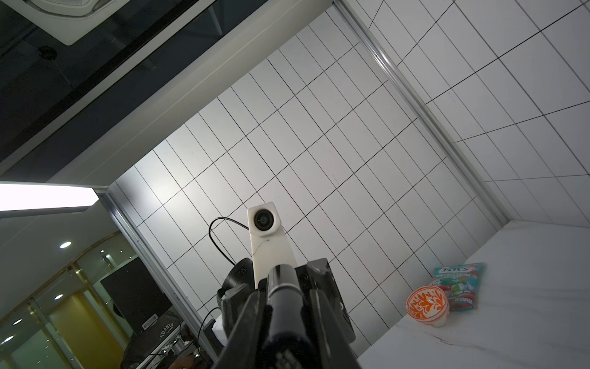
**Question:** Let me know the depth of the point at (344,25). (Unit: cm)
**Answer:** Roughly 75.7 centimetres.

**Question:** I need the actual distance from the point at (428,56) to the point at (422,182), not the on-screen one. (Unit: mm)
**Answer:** I get 378 millimetres.

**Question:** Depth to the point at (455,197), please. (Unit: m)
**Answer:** About 0.741 metres.

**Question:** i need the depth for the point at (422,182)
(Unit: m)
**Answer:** Around 0.741 metres.

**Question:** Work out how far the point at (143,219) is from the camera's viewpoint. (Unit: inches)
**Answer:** Approximately 28.4 inches.

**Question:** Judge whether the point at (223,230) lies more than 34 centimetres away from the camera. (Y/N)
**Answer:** Y

